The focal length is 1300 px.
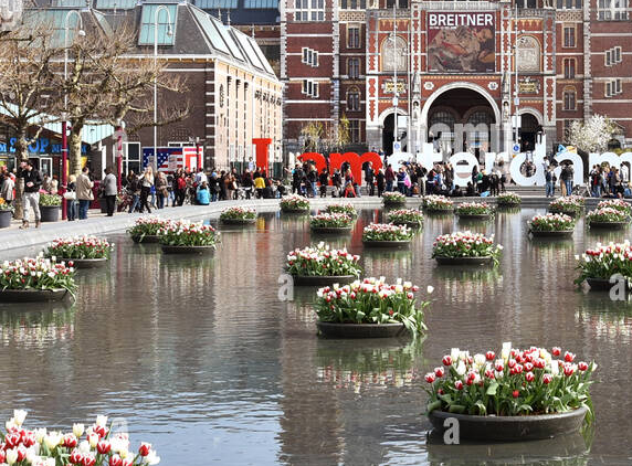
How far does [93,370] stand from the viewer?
10934 millimetres

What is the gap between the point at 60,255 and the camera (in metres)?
21.2

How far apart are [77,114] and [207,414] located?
1394 inches

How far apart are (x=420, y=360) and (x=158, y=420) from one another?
3025 millimetres

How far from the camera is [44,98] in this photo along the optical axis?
53.7 metres

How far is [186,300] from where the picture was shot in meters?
16.4

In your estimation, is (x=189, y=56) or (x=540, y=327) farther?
(x=189, y=56)

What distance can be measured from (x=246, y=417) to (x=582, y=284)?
30.7 feet

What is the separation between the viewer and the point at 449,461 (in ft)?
24.4

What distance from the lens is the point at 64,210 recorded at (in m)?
37.7

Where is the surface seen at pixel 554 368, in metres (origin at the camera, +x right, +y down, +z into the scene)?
(1.45, 0.83, 7.86)

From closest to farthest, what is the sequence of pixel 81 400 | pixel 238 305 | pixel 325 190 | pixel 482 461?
pixel 482 461
pixel 81 400
pixel 238 305
pixel 325 190

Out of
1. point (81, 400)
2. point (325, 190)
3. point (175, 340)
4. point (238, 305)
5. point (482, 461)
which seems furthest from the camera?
point (325, 190)

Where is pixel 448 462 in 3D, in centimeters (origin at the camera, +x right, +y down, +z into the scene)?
(75, 131, 742)

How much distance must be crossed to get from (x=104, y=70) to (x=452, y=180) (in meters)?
19.0

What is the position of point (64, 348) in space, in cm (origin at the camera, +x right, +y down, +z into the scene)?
(-227, 105, 1221)

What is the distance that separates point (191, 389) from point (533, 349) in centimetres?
304

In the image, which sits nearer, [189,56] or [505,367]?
[505,367]

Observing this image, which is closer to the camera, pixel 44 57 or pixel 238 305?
pixel 238 305

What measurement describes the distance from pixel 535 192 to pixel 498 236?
3832cm

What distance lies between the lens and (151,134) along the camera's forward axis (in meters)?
70.8

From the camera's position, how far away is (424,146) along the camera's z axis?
77508mm

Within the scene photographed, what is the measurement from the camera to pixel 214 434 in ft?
27.3
